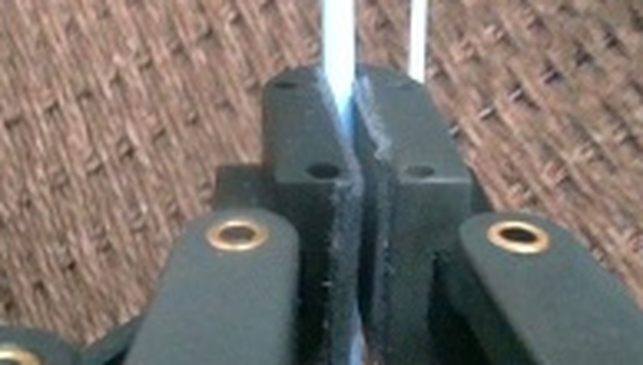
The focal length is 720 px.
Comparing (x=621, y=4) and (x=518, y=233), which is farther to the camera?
(x=621, y=4)

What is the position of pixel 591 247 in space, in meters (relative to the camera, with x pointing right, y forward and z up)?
(0.076, 0.206, -0.018)

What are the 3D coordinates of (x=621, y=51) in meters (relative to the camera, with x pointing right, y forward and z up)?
(0.094, 0.232, 0.041)

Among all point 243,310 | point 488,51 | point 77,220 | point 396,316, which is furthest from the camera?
point 488,51

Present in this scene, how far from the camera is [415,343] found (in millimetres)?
90

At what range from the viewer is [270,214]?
0.08 meters

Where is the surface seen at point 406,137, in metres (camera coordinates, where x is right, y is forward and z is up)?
(0.011, 0.096, 0.006)

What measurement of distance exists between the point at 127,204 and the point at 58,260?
0.03m

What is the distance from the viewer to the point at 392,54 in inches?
9.08

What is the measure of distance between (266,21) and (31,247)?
0.10 meters

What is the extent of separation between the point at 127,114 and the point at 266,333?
171 mm

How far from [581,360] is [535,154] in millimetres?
162

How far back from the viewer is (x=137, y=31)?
0.23 meters

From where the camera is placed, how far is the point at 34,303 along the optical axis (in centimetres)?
19.9

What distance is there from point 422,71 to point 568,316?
0.17m

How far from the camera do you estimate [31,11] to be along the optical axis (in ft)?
0.78

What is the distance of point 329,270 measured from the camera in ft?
0.29

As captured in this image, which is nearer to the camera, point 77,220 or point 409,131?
point 409,131

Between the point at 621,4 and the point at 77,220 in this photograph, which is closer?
the point at 77,220

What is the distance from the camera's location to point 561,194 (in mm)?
213

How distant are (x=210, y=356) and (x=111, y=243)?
15.3 cm

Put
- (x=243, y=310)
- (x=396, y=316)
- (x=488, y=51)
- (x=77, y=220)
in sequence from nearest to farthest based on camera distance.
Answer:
(x=243, y=310) < (x=396, y=316) < (x=77, y=220) < (x=488, y=51)

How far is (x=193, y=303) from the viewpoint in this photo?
69mm
